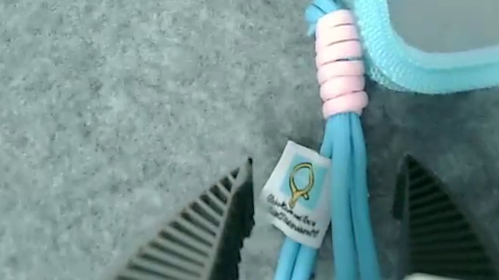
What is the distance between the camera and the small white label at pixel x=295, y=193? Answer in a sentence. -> The z-distance from the camera to the small white label at pixel x=295, y=193 is 13.7 centimeters.
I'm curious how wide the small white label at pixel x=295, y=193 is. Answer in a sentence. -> From the image, the width of the small white label at pixel x=295, y=193 is estimated at 2.2 centimeters.
